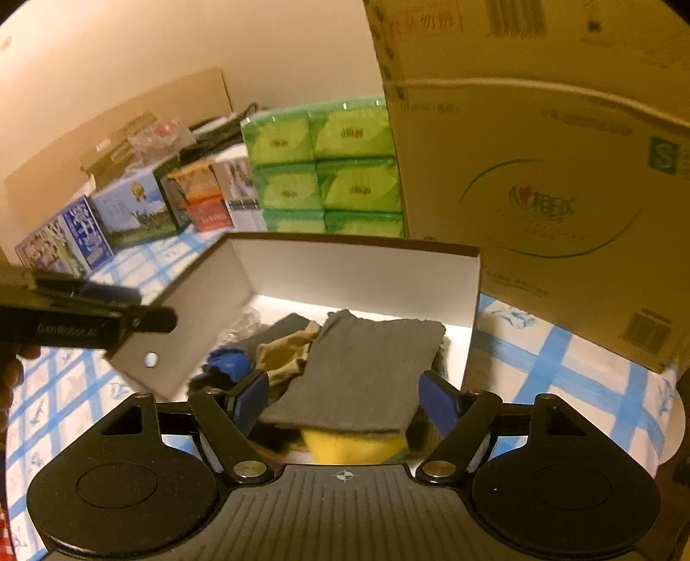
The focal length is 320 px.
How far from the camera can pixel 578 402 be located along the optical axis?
0.257 metres

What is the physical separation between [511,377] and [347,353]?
0.180 metres

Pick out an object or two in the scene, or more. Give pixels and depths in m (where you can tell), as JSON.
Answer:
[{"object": "large cardboard carton", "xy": [539, 173], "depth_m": 0.252}, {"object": "tan sock", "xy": [285, 350], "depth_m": 0.322}, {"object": "open white-lined cardboard box", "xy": [470, 302]}, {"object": "blue cloth", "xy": [229, 363], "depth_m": 0.313}, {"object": "grey-topped yellow sponge", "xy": [367, 371], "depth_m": 0.300}]

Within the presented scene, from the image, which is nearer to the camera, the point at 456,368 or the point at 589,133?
the point at 589,133

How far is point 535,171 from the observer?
10.01 inches

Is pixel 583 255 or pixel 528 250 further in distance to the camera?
pixel 528 250

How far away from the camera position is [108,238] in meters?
0.793

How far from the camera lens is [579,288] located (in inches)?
11.21

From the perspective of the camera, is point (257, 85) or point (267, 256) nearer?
point (267, 256)

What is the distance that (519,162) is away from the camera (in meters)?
0.261

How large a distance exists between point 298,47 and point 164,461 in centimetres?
140.7

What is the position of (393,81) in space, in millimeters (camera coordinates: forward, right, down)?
(312, 58, -250)

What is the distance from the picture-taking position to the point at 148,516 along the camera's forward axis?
3.8 cm

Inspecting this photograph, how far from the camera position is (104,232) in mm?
767

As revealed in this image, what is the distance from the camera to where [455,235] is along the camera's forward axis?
391 mm

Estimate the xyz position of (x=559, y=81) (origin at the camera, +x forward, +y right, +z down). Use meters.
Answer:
(0.179, 0.182, -0.181)

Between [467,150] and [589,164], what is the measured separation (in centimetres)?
13.4

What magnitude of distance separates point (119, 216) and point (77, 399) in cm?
58.9
